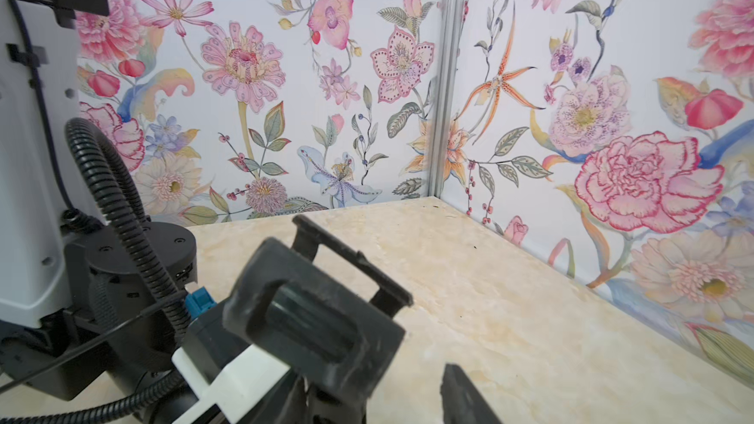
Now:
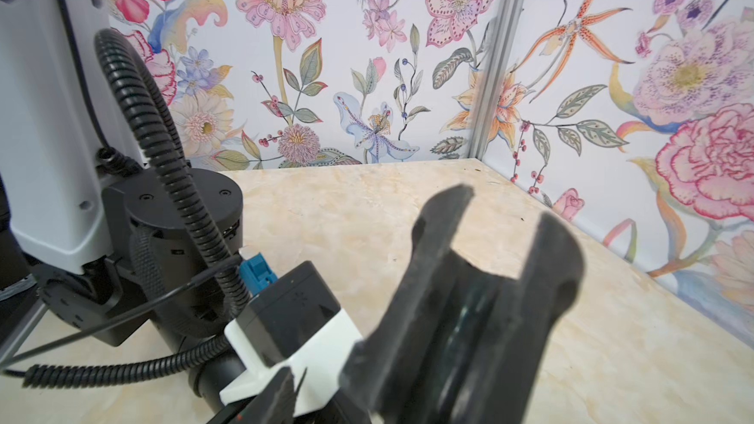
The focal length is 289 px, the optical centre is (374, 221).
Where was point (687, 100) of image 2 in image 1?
[588, 136]
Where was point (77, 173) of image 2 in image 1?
[42, 233]
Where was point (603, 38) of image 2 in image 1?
[520, 90]
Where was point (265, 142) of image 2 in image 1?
[233, 195]
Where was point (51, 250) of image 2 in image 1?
[11, 306]
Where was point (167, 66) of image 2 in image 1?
[136, 132]
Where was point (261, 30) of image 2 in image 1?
[227, 97]
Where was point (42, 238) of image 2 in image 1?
[2, 296]
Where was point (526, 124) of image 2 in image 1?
[472, 163]
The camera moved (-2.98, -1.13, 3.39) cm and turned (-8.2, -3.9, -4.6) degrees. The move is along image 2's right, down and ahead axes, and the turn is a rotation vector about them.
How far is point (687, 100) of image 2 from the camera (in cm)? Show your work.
Match in image 1: (588, 136)
Lens distortion: small, but non-square pixels can throw off triangulation
Depth by eye: about 37.2 cm
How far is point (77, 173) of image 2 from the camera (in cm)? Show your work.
Match in image 1: (42, 233)
Lens distortion: small
With the camera's turn undone = (42, 233) rotated by (8.2, 3.9, 4.6) degrees = (83, 168)
Shift in x = 83 - 77 = 6 px, too small to triangulate
Depth by eye: about 14.7 cm
